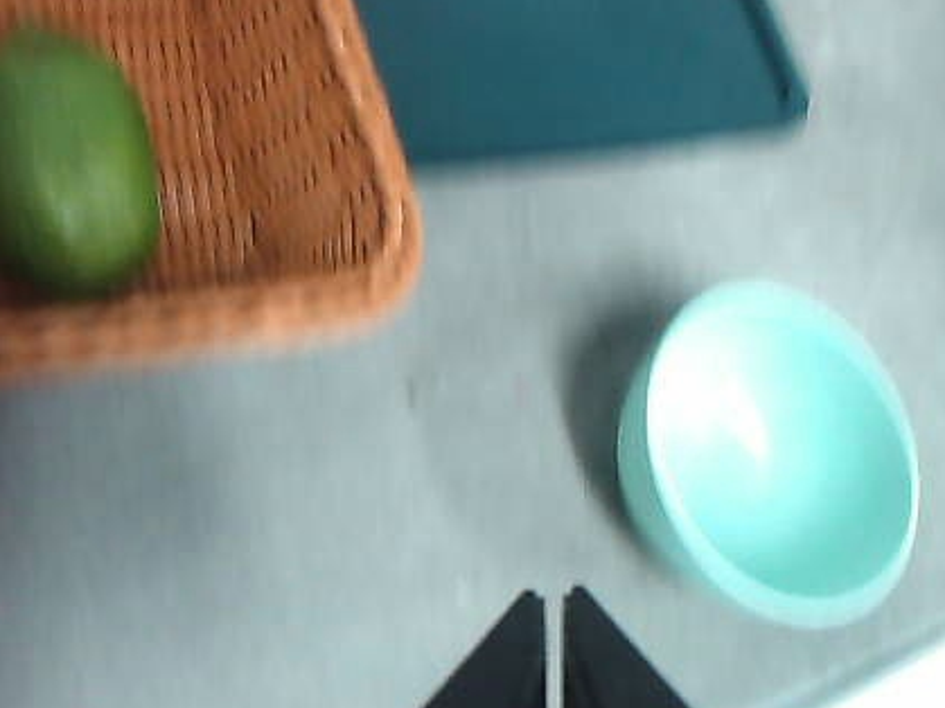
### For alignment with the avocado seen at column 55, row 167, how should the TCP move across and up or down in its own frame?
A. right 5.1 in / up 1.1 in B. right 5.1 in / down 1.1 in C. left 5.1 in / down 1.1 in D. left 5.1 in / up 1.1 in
D

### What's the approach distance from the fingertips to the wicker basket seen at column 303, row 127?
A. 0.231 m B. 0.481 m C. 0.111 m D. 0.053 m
A

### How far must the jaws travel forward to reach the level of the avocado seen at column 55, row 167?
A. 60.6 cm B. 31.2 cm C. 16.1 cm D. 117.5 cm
C

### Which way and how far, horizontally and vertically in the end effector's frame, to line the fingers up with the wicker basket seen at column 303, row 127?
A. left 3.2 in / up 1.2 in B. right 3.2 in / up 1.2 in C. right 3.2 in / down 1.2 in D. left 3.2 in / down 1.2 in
A

